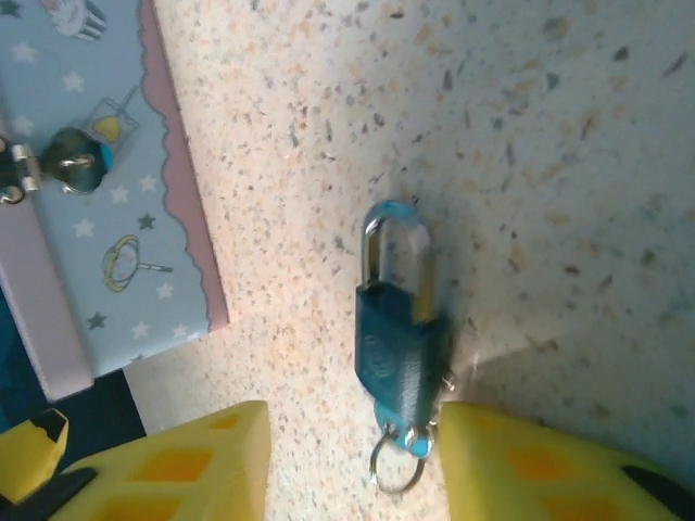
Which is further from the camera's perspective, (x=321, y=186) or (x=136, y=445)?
(x=321, y=186)

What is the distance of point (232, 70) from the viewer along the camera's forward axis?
5.18 inches

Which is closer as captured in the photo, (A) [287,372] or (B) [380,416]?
(B) [380,416]

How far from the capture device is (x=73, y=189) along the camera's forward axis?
0.151 metres

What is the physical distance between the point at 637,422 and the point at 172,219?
0.551ft

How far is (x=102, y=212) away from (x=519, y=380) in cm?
15.5

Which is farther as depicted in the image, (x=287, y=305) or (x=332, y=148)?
(x=287, y=305)

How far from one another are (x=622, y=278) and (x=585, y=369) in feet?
0.057

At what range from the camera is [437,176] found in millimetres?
82

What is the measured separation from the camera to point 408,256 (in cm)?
9.4

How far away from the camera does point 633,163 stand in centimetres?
5.6

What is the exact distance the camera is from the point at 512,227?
72 mm

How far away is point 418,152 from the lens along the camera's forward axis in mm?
84

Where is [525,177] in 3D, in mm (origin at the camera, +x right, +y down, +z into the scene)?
(28, -14, 68)

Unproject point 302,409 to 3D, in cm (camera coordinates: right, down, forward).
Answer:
(-1.8, 5.6, 16.4)

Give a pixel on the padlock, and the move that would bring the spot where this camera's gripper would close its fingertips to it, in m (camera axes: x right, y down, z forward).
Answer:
(396,347), offset (0.009, -0.017, -0.004)

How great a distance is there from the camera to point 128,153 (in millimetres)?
163

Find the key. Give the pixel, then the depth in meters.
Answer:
(412,433), 0.095 meters

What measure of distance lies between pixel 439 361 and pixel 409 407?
12 millimetres
